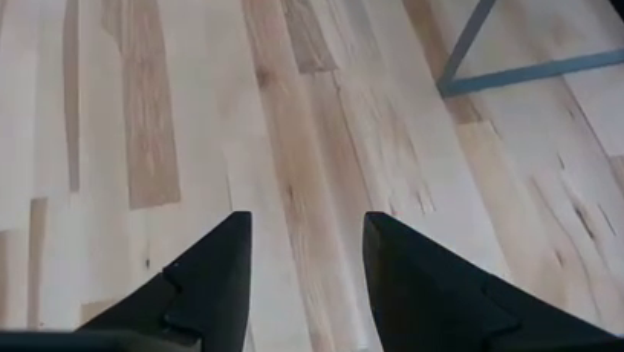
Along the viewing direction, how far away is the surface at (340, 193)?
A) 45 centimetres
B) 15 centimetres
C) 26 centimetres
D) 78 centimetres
A)
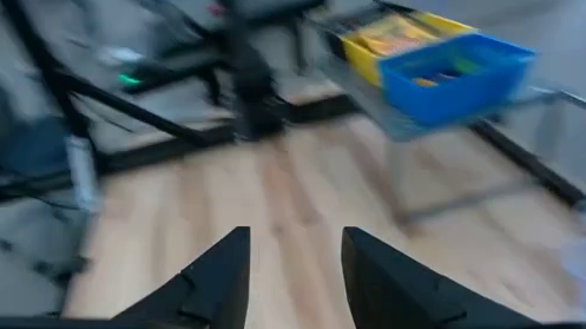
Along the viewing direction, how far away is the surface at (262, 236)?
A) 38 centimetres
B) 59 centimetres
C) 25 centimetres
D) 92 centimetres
B)
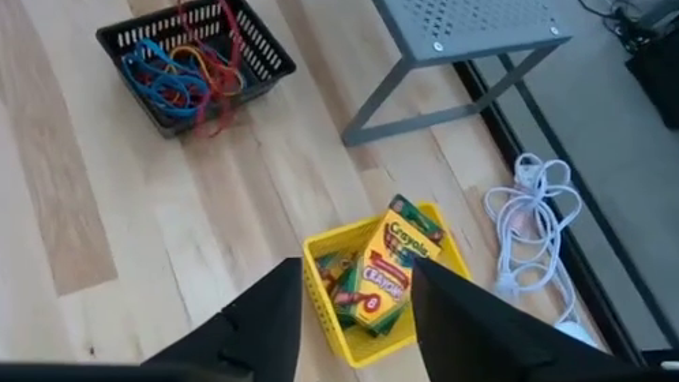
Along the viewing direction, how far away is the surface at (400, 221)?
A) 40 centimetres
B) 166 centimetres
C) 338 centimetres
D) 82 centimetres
A)
